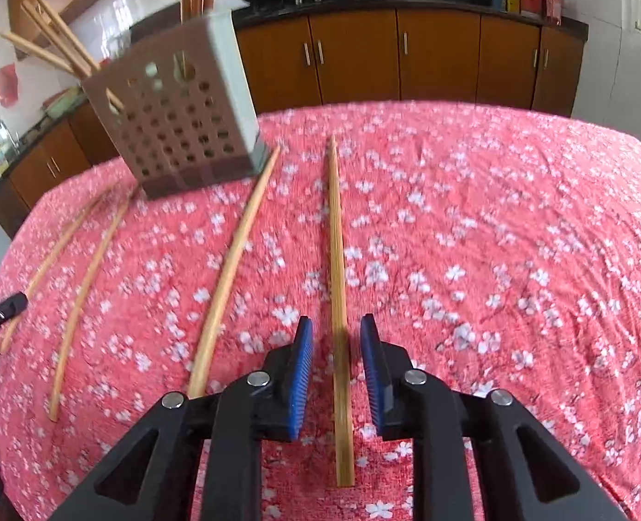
What's the range from the camera to pixel column 228, row 396? Report lengths in meters. Leave out the unit.
0.070
Give the pixel coordinates of any counter.
column 522, row 252
